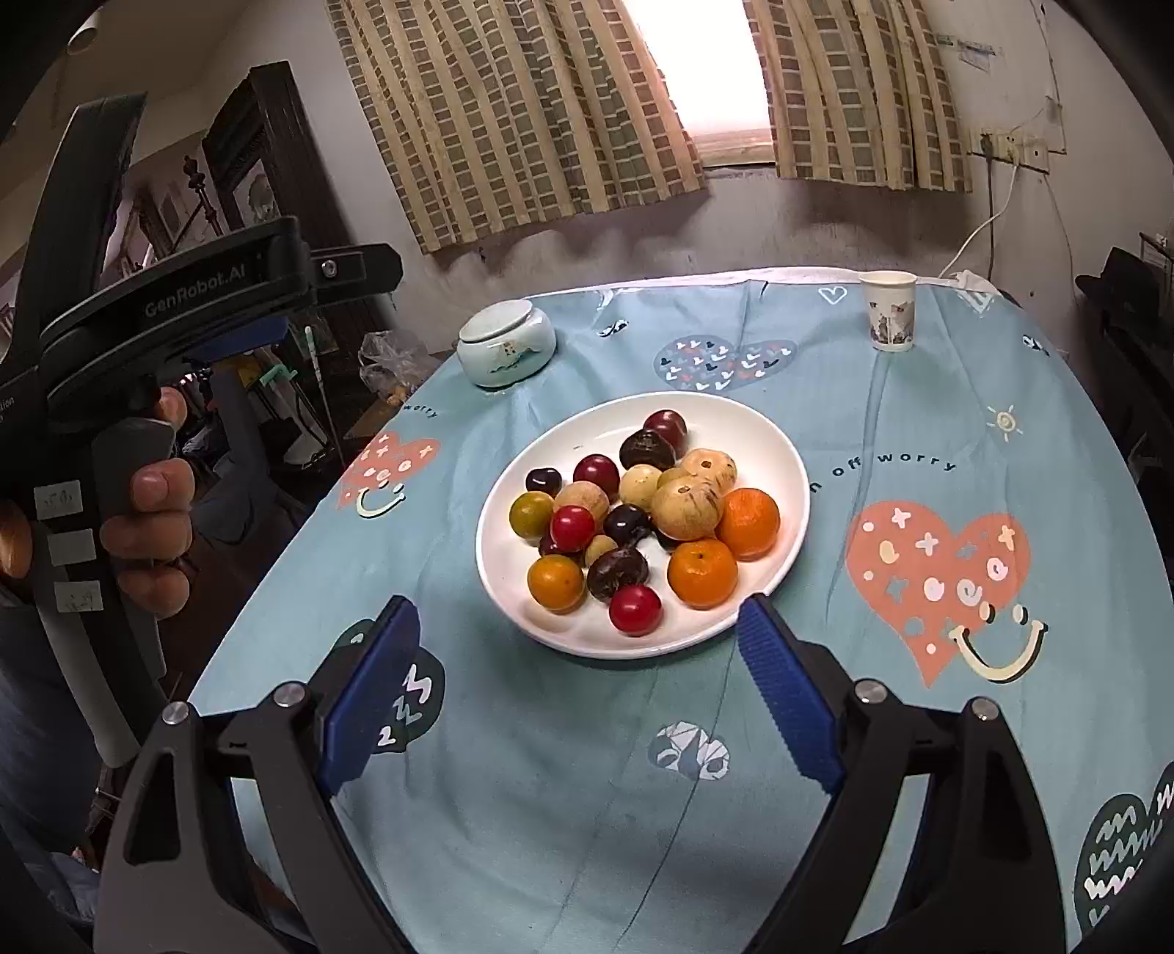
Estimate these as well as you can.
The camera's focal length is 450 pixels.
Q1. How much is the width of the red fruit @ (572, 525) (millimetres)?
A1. Measured across, the red fruit @ (572, 525) comes to 32 millimetres.

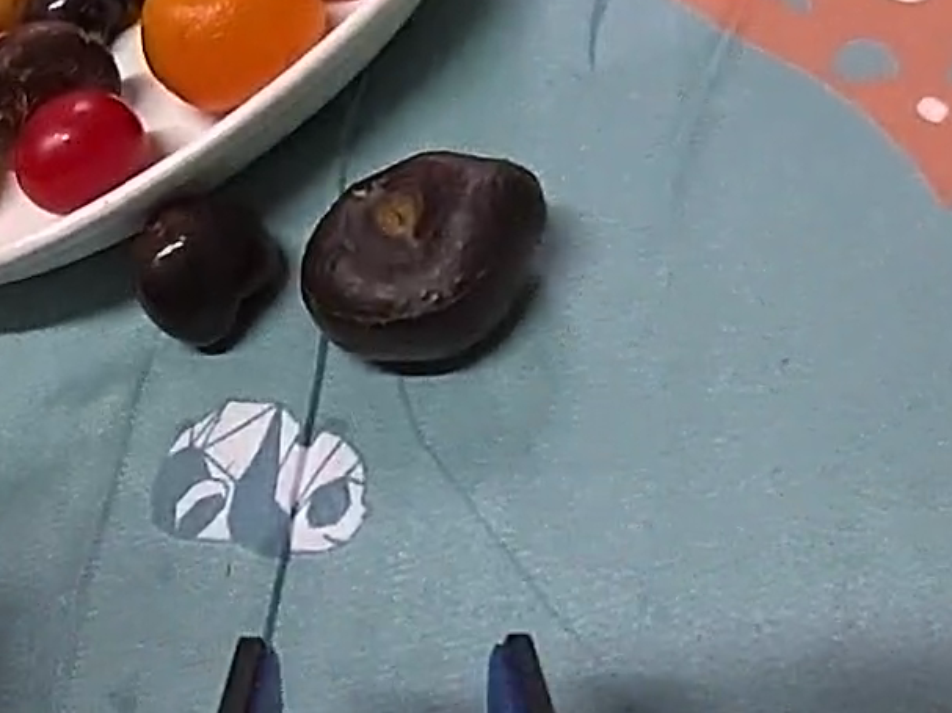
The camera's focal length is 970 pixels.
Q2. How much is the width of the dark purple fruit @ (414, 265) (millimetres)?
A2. Measured across, the dark purple fruit @ (414, 265) comes to 44 millimetres.

